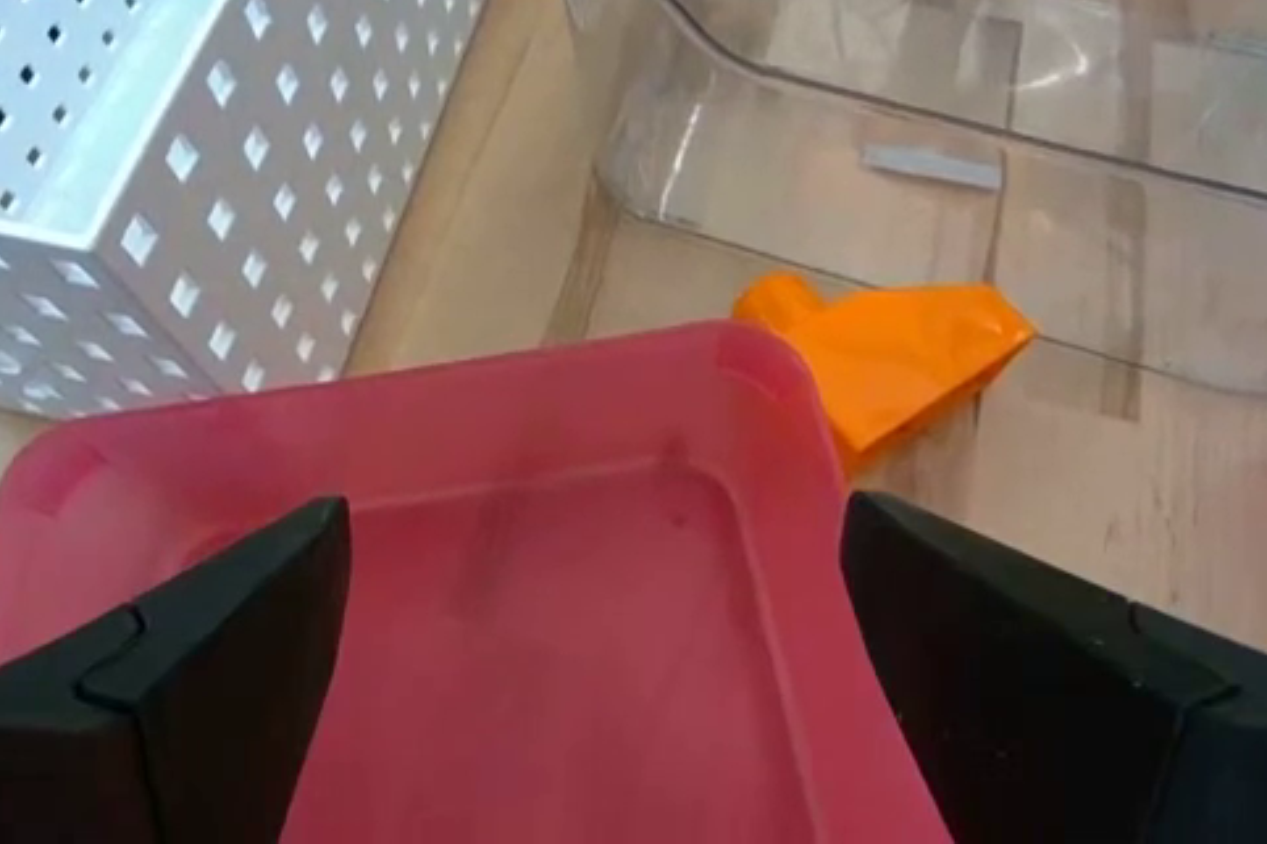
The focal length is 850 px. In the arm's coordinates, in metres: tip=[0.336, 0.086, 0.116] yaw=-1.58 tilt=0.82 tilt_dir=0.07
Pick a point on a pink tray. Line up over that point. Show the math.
Pink tray: at (603, 687)
Spot straight below the gripper: (607, 671)
Gap right in the image ~ -0.002 m
Gap up in the image ~ -0.004 m
Image right, in the arm's axes = (cos(yaw), sin(yaw)) = (cos(-1.58), sin(-1.58)) = (-0.009, -1.000)
Image up, in the arm's axes = (-sin(yaw), cos(yaw)) = (1.000, -0.009)
Move = gap right * image right + gap up * image up = -0.002 * (-0.009, -1.000) + (-0.004) * (1.000, -0.009) = (-0.004, 0.002) m
New position = tip + move = (0.336, 0.086) + (-0.004, 0.002) = (0.332, 0.088) m
Length of the move = sqrt((-0.004)**2 + 0.002**2) = 0.004 m
Lined up before moving (within 0.02 m)? 0.004 < 0.02, so yes
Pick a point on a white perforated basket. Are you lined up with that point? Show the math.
White perforated basket: at (59, 111)
Spot straight below the gripper: (607, 671)
Gap right in the image ~ -0.194 m
Gap up in the image ~ 0.198 m
Image right, in the arm's axes = (cos(yaw), sin(yaw)) = (cos(-1.58), sin(-1.58)) = (-0.009, -1.000)
Image up, in the arm's axes = (-sin(yaw), cos(yaw)) = (1.000, -0.009)
Move = gap right * image right + gap up * image up = -0.194 * (-0.009, -1.000) + 0.198 * (1.000, -0.009) = (0.200, 0.192) m
New position = tip + move = (0.336, 0.086) + (0.200, 0.192) = (0.536, 0.278) m
Length of the move = sqrt(0.200**2 + 0.192**2) = 0.277 m
Lined up (within 0.02 m)? 0.277 >= 0.02, so no
